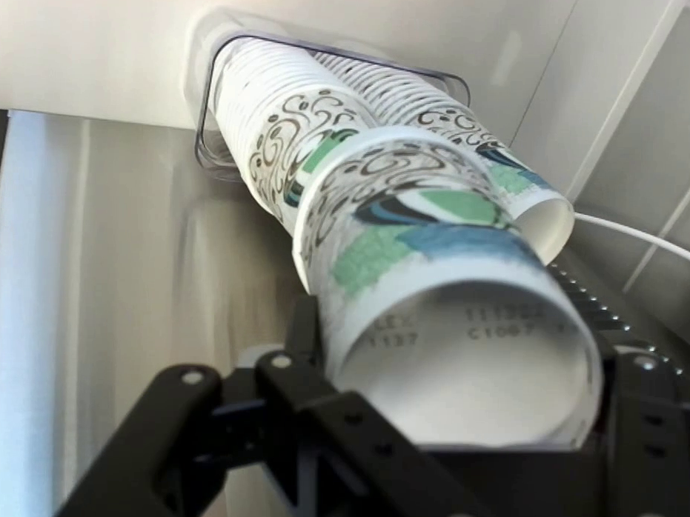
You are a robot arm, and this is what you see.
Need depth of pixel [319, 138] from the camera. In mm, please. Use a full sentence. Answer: As far as I can tell, pixel [319, 138] is 234 mm from the camera.
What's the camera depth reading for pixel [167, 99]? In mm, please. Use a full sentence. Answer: From the lens, pixel [167, 99] is about 456 mm away.
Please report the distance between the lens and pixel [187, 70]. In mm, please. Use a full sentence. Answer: Relative to the camera, pixel [187, 70] sits at a depth of 448 mm.
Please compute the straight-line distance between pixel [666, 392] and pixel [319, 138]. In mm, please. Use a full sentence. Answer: From pixel [666, 392] to pixel [319, 138] it is 164 mm.
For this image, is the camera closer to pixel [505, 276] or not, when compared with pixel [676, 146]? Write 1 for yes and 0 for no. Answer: 1
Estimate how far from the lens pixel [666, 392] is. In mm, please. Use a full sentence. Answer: In this image, the depth of pixel [666, 392] is roughly 112 mm.
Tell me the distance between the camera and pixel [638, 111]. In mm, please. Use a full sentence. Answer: Looking through the camera, pixel [638, 111] is about 530 mm away.
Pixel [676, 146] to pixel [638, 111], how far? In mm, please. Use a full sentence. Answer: A string stretched from pixel [676, 146] to pixel [638, 111] would measure 51 mm.
